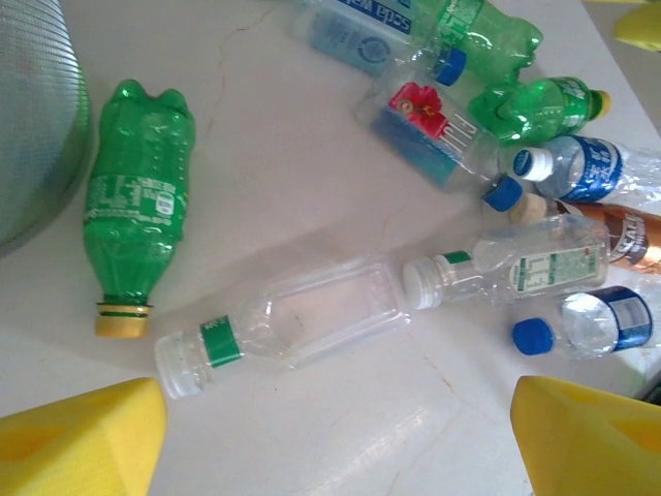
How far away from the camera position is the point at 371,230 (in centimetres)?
34.8

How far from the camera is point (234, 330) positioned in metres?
0.267

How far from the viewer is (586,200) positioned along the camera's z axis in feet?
1.279

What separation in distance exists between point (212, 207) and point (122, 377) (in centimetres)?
13.3

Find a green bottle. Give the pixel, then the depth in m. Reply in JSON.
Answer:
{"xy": [139, 222], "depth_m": 0.237}

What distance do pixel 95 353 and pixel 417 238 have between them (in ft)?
0.862

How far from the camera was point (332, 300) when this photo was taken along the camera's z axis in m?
0.319

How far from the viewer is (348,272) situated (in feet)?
1.086

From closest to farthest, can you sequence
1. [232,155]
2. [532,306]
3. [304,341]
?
[304,341] → [232,155] → [532,306]

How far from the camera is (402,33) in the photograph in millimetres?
337

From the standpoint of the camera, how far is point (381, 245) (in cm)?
34.8

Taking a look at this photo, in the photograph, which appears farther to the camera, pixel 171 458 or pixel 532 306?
pixel 532 306

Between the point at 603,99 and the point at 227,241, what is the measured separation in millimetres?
402

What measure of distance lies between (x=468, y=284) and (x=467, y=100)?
204mm

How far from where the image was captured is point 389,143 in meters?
0.364

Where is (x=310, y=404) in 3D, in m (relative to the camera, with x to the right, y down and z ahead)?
(-0.015, 0.116, 0.300)

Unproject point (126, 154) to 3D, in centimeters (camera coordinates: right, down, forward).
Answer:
(-12.4, -5.6, 24.5)

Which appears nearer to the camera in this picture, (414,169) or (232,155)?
(232,155)

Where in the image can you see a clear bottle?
(284, 326)
